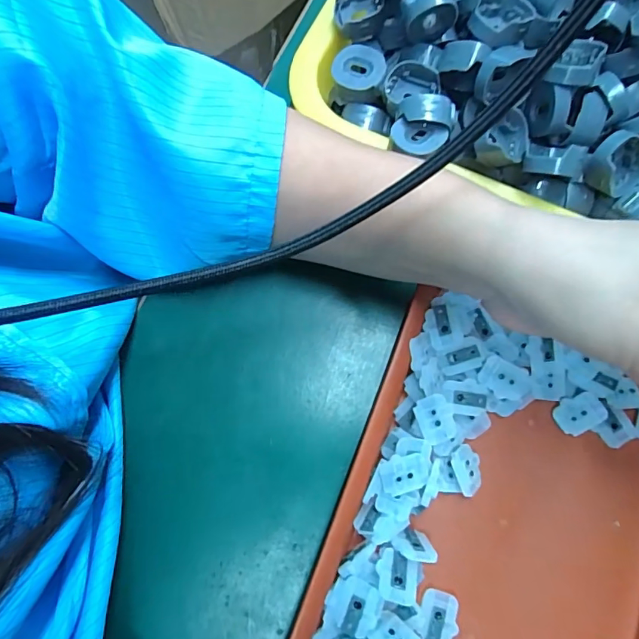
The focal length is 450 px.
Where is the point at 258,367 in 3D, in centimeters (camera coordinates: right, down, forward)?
(-3.3, 2.6, 23.8)

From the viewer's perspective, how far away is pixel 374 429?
22.1 cm

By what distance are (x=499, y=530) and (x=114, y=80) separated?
0.859ft

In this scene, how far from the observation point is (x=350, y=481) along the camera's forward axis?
21.3 centimetres

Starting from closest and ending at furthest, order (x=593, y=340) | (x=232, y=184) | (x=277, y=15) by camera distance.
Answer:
(x=593, y=340), (x=232, y=184), (x=277, y=15)

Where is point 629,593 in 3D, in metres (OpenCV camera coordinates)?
(0.141, 0.125, 0.205)

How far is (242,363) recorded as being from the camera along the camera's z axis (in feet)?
0.783

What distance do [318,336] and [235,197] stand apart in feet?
0.283

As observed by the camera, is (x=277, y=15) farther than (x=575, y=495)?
Yes

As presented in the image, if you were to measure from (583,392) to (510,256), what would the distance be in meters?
0.105

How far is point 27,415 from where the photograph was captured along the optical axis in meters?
0.159

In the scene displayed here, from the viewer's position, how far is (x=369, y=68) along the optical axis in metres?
0.233

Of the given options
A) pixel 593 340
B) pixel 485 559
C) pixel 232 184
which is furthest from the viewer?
pixel 485 559

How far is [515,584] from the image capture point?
21.2 cm

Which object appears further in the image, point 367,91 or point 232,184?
point 367,91

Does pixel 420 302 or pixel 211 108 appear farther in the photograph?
pixel 420 302

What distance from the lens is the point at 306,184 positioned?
19.1 centimetres

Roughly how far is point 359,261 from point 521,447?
126mm

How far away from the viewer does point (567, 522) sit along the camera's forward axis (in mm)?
216

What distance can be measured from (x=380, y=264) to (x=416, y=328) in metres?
0.043

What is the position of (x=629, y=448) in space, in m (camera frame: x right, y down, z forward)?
(0.152, 0.063, 0.219)

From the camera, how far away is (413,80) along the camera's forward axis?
0.771ft

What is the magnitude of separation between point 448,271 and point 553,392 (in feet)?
0.301
